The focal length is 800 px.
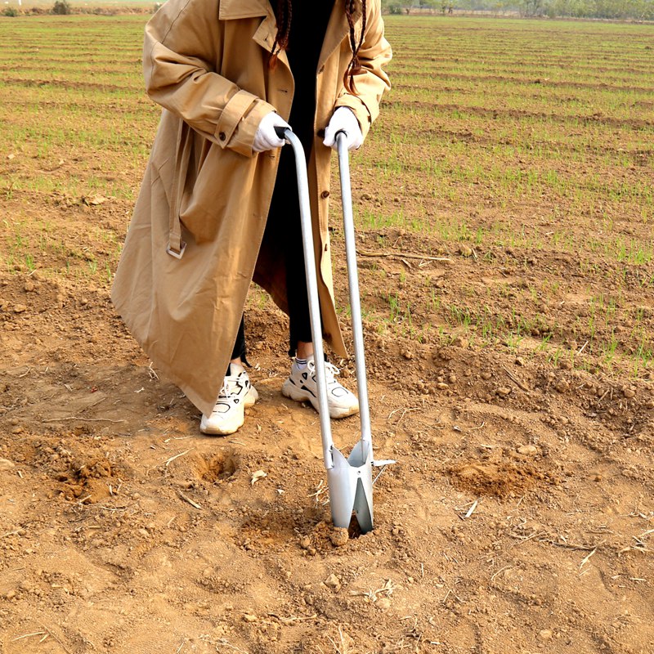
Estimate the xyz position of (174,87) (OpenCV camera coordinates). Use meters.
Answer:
(-0.49, -0.78, 2.58)

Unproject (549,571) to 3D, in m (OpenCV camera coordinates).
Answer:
(0.70, 0.77, 2.50)

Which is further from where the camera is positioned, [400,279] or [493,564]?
[400,279]

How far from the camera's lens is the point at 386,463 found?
2812 mm

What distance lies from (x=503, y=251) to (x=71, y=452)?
2881 mm

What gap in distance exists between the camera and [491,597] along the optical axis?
2398 millimetres

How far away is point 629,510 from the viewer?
278 cm

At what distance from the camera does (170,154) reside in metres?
2.88

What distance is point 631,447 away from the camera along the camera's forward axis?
3100 millimetres

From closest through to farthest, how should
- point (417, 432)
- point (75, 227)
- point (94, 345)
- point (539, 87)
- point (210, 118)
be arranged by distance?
point (210, 118) < point (417, 432) < point (94, 345) < point (75, 227) < point (539, 87)

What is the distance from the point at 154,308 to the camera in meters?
2.99

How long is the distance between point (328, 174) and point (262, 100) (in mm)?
418

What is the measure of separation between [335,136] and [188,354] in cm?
96

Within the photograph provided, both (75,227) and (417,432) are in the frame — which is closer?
(417,432)

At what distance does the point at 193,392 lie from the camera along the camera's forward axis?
3023mm

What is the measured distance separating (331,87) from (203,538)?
5.17 ft

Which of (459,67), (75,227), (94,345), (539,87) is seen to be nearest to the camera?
(94,345)

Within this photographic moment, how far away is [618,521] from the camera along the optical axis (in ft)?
8.93

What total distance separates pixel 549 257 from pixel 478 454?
6.65 feet

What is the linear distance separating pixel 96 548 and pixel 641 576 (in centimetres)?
173

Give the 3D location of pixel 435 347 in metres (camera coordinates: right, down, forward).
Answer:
(0.51, 0.10, 3.77)

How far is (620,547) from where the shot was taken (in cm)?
259

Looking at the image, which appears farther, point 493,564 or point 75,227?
point 75,227
